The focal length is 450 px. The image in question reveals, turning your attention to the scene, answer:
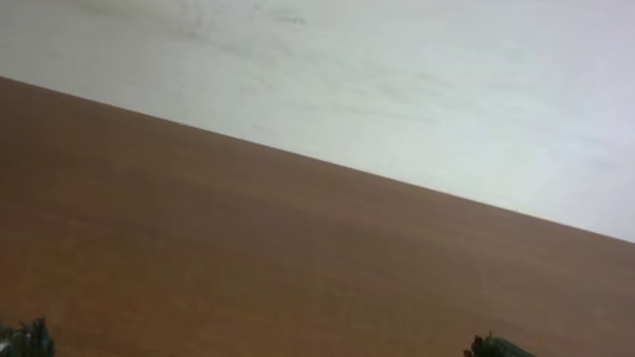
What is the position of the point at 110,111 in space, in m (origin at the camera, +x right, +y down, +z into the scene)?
(-0.277, -0.090, 0.581)

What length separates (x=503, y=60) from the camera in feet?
1.879

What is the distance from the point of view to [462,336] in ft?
1.288

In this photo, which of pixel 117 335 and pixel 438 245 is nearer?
pixel 117 335

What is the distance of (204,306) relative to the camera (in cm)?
33.2

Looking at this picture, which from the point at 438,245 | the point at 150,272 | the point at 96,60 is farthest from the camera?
the point at 96,60

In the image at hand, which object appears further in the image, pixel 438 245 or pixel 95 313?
pixel 438 245

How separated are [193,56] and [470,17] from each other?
336 mm

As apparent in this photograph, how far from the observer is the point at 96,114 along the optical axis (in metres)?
0.561

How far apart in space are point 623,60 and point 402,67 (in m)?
0.254

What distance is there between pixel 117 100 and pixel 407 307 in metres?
0.456

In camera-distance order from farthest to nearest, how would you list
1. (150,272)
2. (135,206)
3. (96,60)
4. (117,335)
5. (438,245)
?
(96,60)
(438,245)
(135,206)
(150,272)
(117,335)

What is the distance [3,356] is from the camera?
0.248 feet

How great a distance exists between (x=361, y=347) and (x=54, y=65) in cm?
52.7

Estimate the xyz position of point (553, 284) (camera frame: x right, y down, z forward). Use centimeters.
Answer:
(25.8, 11.7, 52.0)

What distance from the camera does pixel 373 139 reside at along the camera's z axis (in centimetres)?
61.8

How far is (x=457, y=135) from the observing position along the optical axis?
61.6 centimetres

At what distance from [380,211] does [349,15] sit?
0.773ft

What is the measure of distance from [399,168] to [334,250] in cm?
22.5

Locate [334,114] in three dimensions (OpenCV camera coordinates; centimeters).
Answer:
(2.0, -8.3, 60.3)

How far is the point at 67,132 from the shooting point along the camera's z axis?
502mm

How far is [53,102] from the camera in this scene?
55.8cm

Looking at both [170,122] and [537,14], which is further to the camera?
[170,122]
